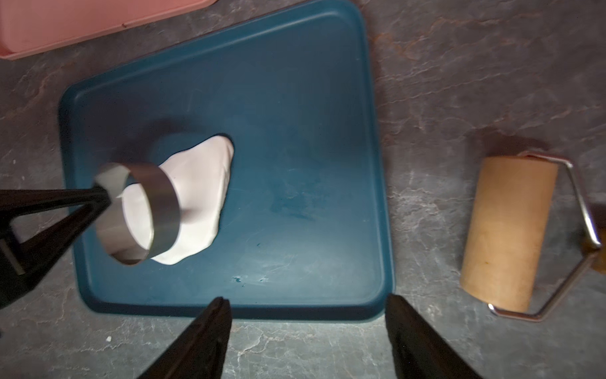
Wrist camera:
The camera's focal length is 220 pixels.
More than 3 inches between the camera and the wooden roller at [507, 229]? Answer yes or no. yes
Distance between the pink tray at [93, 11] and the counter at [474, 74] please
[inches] about 16.9 inches
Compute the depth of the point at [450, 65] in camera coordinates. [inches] about 7.1 inches
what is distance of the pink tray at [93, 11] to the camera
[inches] about 10.8 inches
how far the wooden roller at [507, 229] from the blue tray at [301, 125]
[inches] about 6.8 inches
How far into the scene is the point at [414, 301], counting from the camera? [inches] about 7.8 inches
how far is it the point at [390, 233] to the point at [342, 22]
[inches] about 7.2 inches
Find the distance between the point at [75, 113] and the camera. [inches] about 11.4 inches
